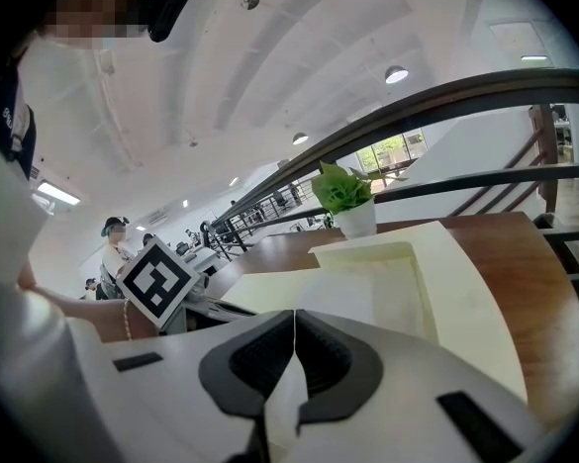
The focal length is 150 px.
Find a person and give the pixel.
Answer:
[113,244]

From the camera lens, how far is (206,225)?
2.261 meters

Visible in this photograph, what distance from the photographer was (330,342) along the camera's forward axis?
0.062m

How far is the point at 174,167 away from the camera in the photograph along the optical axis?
3.249m

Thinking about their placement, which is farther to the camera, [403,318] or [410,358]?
[403,318]

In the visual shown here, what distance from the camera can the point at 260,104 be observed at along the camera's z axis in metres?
3.313

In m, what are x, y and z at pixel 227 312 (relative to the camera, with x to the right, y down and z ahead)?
(-0.079, 0.100, 0.165)

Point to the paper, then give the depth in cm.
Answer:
[340,297], 22.3 cm

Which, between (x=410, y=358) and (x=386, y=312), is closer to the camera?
(x=410, y=358)

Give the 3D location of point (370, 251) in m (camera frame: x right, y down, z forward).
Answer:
(0.136, 0.033, 0.231)

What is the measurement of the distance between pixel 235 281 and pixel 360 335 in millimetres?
506

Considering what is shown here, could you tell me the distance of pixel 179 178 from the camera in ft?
11.143

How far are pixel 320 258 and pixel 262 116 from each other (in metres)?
4.990

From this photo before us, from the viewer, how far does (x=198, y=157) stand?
3529 mm

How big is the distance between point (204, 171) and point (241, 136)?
4.944ft

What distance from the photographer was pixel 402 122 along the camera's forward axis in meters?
0.263

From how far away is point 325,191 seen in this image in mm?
336

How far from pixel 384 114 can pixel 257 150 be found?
191.54 inches

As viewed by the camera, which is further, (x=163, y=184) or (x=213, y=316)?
(x=163, y=184)
